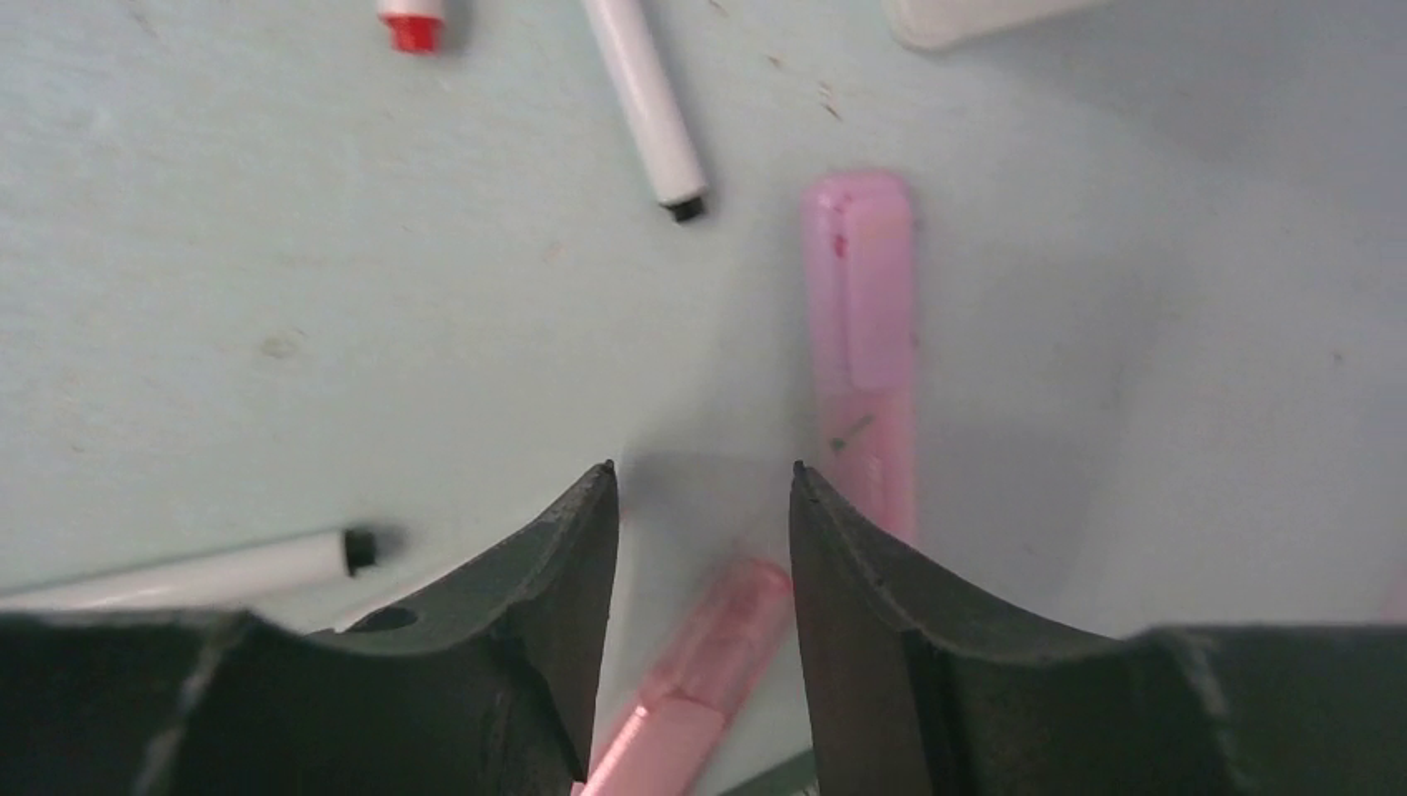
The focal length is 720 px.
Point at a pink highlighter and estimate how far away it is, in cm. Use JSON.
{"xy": [856, 214], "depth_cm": 14.1}
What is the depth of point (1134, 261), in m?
0.188
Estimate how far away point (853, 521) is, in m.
0.110
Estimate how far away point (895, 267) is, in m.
0.147
